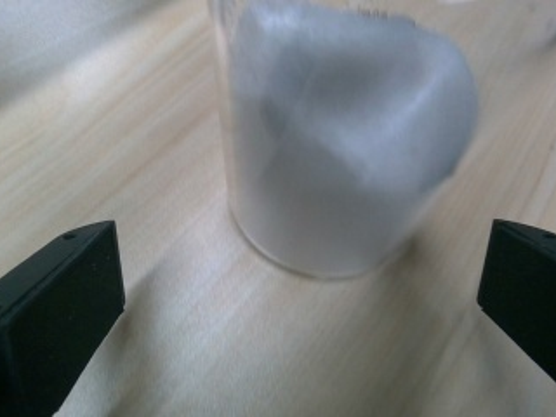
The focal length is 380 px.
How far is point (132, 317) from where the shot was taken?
0.404ft

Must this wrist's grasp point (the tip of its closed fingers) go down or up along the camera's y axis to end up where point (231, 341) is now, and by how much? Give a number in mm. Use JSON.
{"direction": "down", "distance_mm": 36}

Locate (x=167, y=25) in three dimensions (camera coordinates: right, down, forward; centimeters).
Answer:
(-5.7, -9.5, 19.2)

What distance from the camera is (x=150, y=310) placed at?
0.124m

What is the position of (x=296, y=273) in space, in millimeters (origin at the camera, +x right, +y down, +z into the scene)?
(6, 23, 136)

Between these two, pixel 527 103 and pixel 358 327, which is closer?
pixel 358 327

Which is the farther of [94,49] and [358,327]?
[94,49]

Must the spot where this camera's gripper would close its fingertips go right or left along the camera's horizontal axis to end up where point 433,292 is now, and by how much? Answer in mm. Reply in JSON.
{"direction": "right", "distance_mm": 50}

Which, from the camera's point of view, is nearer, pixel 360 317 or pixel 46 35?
pixel 360 317

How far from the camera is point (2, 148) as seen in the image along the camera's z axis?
148 mm

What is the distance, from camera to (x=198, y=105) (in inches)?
6.49

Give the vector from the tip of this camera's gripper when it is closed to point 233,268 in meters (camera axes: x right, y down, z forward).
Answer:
(-0.021, 0.014, 0.020)

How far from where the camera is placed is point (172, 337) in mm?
121

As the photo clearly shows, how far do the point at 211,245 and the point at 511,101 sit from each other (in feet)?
0.505

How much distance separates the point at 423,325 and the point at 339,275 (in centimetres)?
3.2

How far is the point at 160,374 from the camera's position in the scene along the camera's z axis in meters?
0.116

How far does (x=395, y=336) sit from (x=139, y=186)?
0.107 metres

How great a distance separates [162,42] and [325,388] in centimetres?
16.9

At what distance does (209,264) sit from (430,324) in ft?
0.258

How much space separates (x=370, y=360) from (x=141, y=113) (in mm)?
132

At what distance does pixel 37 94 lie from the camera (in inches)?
6.44

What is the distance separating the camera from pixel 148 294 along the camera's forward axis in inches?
4.98

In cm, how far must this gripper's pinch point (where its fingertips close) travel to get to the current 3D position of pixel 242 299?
3.3

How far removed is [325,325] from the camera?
0.128 metres

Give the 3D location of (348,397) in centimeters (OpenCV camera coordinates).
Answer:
(2.2, 5.8, 11.7)
